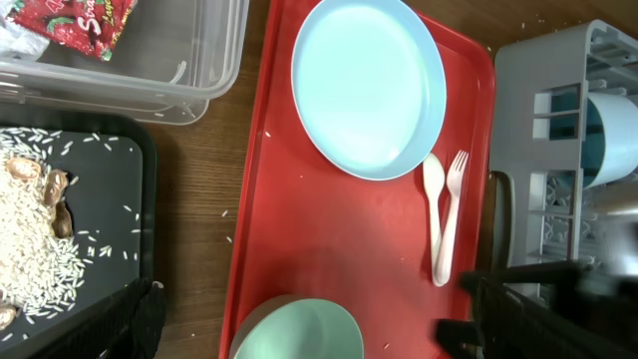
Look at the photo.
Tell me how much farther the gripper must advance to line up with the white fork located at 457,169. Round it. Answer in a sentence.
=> The remaining forward travel before the fingers are even with the white fork located at 457,169 is 0.28 m.
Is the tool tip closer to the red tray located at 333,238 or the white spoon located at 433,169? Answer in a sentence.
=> Of the red tray located at 333,238 and the white spoon located at 433,169, the one closer to the gripper's fingertips is the red tray.
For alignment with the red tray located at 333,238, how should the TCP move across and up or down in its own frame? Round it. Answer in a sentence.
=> Aligning the claw with the red tray located at 333,238 in the tool frame takes 0.01 m to the right and 0.12 m down.
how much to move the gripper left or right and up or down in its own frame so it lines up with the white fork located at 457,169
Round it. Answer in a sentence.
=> The in-plane displacement from the gripper axis to the white fork located at 457,169 amounts to 0.17 m to the right and 0.09 m down.
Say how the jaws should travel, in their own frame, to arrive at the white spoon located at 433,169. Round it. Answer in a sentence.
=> In the tool frame, the offset from the fingertips to the white spoon located at 433,169 is 0.13 m to the right, 0.08 m down and 0.27 m forward.
